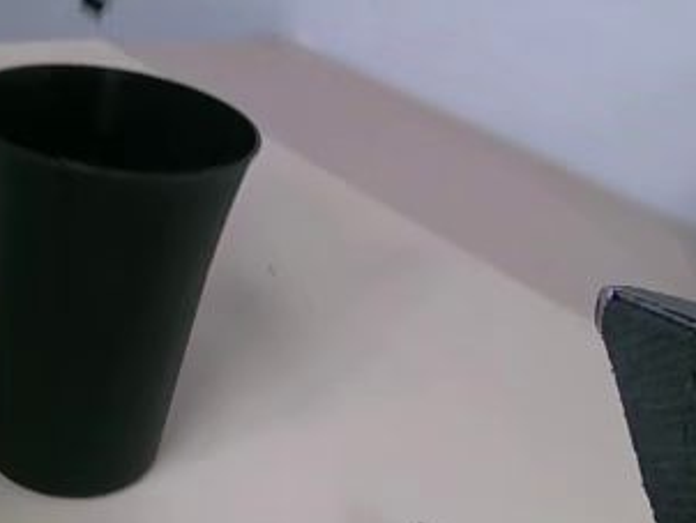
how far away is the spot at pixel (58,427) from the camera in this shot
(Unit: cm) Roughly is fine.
25 cm
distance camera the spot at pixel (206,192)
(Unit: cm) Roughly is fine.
23 cm
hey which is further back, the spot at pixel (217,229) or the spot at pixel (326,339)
the spot at pixel (326,339)
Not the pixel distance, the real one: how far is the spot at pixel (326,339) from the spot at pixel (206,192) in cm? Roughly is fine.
16 cm
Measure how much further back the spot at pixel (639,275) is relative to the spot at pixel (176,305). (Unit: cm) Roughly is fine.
28 cm
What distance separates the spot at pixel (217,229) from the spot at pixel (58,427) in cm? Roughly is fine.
7 cm
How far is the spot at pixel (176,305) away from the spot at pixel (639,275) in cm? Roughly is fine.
35 cm
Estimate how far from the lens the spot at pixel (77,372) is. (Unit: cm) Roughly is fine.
24 cm
